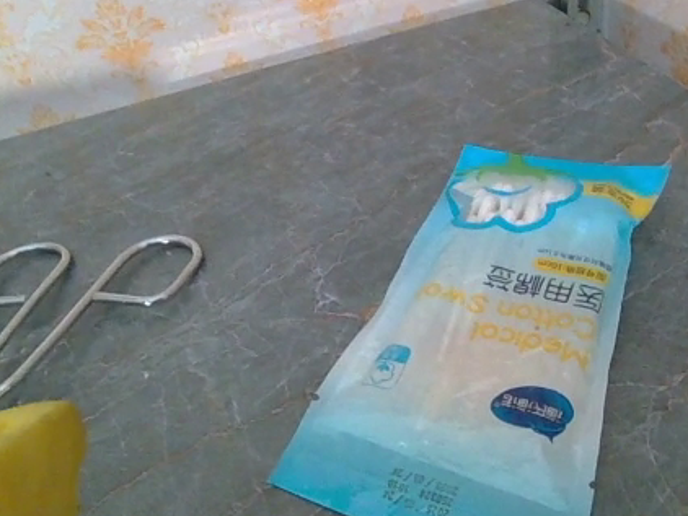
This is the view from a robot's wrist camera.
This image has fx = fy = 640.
Q: If the end effector travels 8 in straight along where it's pointed, does it stop short of the pale blue cotton-swab packet? True or false?
A: false
